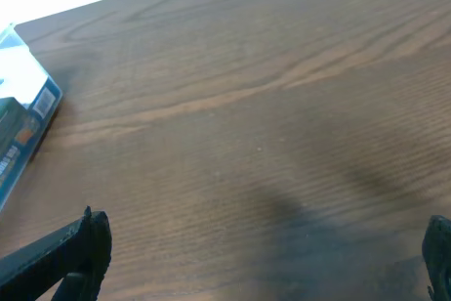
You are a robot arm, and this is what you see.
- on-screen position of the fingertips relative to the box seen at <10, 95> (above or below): Below.
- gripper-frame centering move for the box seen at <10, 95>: Left 266 mm, then down 37 mm.
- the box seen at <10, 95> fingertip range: 355 mm.
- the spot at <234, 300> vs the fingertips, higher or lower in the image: Lower.
